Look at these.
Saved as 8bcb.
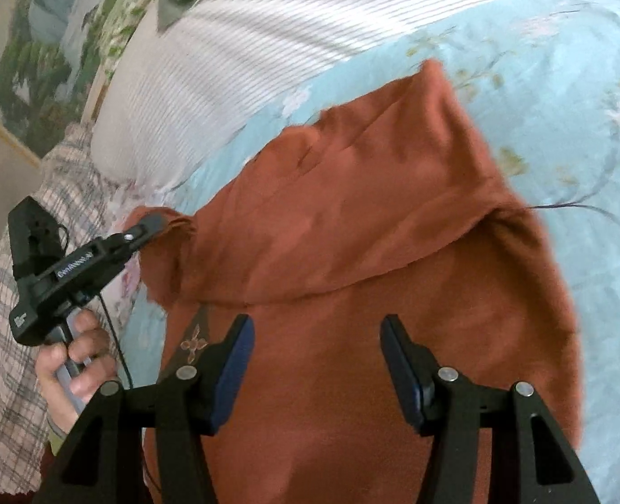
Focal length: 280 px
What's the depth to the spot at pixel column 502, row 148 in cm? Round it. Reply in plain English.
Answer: I'd say 16 centimeters.
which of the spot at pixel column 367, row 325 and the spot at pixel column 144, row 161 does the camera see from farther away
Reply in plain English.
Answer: It would be the spot at pixel column 144, row 161.
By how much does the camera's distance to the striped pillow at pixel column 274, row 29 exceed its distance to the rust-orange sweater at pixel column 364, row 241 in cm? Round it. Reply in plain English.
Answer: About 12 centimeters further away.
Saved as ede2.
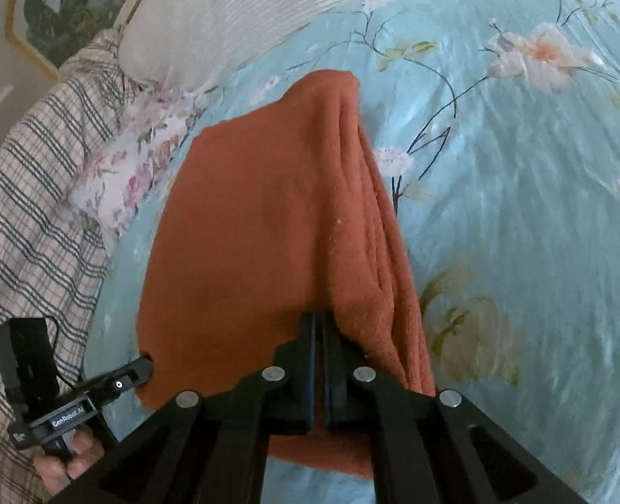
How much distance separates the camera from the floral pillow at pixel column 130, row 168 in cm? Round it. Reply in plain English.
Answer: Roughly 53 centimeters.
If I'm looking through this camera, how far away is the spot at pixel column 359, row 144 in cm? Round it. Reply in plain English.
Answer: Roughly 16 centimeters from the viewpoint.
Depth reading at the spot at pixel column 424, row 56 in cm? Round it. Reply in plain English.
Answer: About 21 centimeters from the camera.
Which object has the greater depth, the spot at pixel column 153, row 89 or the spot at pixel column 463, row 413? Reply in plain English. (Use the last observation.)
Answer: Probably the spot at pixel column 153, row 89.
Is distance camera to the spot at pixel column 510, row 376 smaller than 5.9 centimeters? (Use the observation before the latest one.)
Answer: no
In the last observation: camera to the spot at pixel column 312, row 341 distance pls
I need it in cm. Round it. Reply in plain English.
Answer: The depth is 10 centimeters.
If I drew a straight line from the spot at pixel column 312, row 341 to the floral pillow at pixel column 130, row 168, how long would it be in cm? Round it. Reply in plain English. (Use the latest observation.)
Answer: That's roughly 64 centimeters.
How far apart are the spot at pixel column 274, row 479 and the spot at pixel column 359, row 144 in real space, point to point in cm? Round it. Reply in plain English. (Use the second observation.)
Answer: They're about 20 centimeters apart.
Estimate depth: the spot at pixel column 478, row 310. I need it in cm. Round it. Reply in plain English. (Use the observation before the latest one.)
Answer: Approximately 13 centimeters.
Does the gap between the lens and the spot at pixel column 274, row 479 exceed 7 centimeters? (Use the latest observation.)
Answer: yes
